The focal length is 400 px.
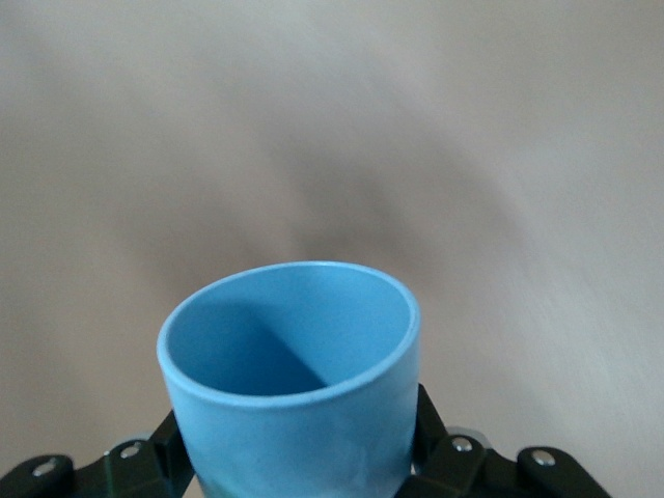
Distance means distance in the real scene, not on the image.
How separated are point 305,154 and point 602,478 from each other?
0.285 metres

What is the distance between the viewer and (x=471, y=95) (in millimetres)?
256

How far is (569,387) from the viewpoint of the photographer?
0.247 meters

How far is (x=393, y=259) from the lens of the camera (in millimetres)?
278

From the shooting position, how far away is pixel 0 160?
391 mm

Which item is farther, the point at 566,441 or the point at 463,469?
the point at 566,441

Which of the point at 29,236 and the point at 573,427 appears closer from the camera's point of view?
the point at 573,427

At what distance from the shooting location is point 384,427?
10.6 cm

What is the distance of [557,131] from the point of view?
0.242 metres

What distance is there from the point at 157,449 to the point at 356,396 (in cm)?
6.3

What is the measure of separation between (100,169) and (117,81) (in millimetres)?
78

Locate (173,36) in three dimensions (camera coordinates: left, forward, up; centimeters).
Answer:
(13.1, 32.5, 17.5)

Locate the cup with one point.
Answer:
[296,394]

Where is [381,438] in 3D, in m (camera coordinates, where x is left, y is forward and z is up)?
(-0.012, 0.106, -0.050)

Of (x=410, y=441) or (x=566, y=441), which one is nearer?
(x=410, y=441)

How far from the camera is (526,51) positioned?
24.5cm

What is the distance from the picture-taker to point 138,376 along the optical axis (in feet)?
1.163

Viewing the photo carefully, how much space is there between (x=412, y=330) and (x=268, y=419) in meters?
0.046
